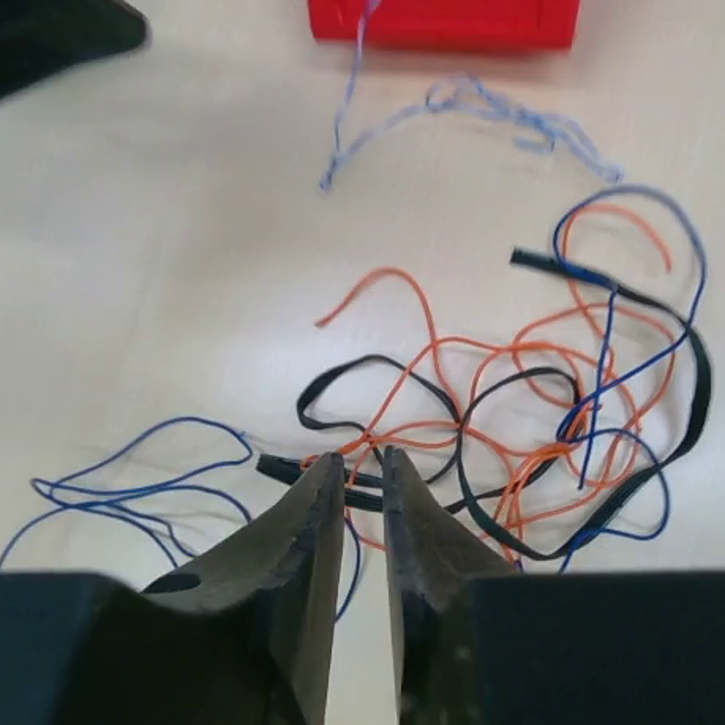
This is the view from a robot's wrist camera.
left or right from the gripper to the red bin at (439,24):
right
depth to the red bin:
0.275 meters
